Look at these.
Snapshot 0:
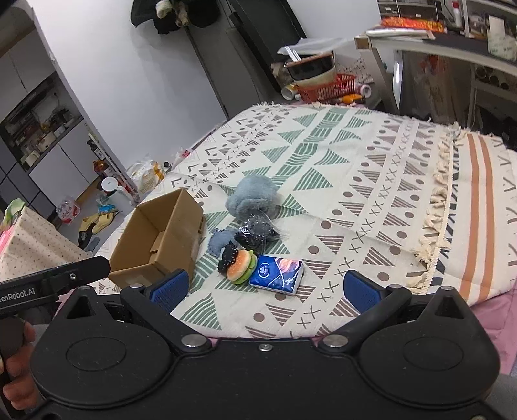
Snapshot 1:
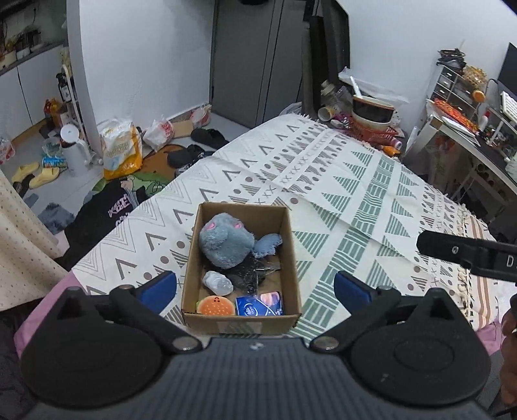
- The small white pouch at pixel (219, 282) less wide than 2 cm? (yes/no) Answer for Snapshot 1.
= No
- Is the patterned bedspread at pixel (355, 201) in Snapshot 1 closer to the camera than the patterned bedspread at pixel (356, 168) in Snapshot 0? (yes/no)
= No
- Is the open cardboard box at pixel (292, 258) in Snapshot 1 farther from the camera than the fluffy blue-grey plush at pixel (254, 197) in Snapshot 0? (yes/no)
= No
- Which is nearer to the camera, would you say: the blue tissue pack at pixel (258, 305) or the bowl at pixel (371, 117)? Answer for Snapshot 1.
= blue tissue pack
